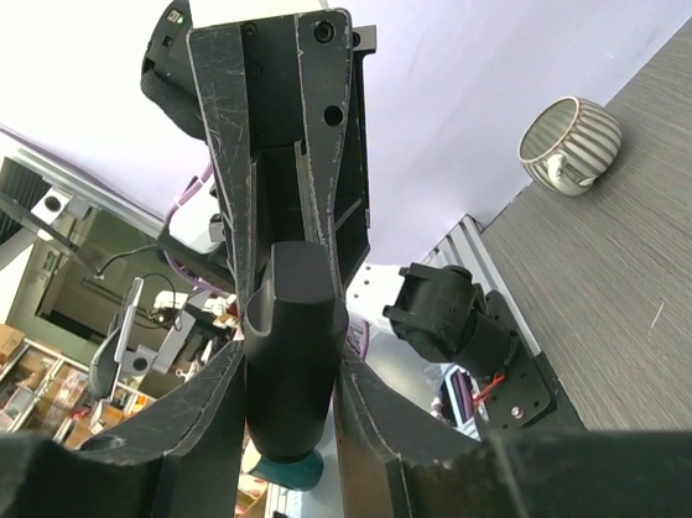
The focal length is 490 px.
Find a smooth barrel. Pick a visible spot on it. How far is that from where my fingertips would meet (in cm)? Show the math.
Where the fingertips would meet: at (288, 354), depth: about 14.9 cm
Smooth barrel: at (294, 334), depth: about 10.5 cm
Forward = object depth - fingertip depth = 10.5 - 14.9 = -4.4 cm
Right of the fingertips: about 0.2 cm
Down from the fingertips: about -1.0 cm
Straight-line distance = sqrt(forward^2 + right^2 + down^2) = sqrt((-4.4)^2 + 0.2^2 + (-1.0)^2) = 4.5 cm
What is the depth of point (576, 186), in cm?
51.4
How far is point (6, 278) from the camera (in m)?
4.33
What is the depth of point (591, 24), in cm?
60.5
